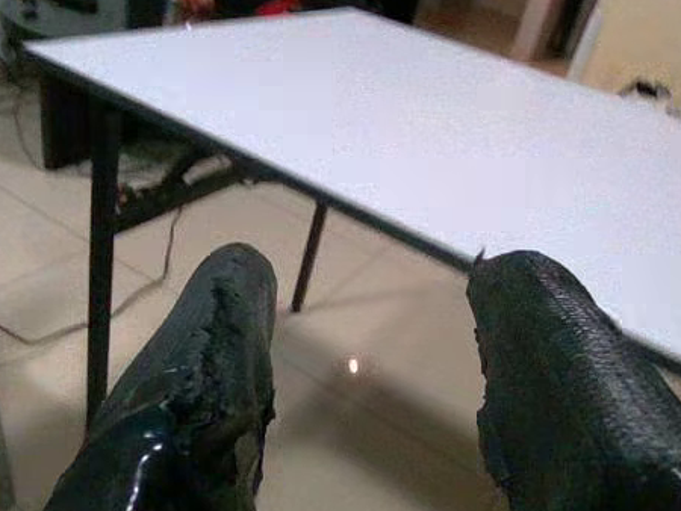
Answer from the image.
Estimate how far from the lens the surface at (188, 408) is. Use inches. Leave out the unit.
2.5
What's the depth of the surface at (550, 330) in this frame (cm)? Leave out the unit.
7.4
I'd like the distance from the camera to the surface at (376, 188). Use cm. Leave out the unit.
49.3
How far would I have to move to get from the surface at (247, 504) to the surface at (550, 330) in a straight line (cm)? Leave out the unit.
4.1
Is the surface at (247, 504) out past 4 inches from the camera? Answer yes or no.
No
